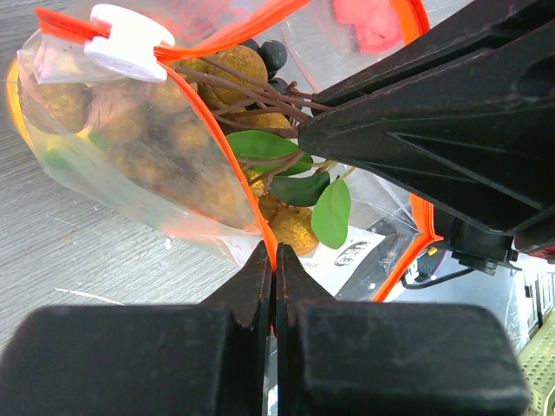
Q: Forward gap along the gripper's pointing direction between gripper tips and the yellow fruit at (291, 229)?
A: 2.0 cm
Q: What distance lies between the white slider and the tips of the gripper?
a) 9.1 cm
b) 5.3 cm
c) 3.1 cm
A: a) 9.1 cm
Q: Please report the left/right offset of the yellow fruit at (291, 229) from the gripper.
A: right: 0.9 cm
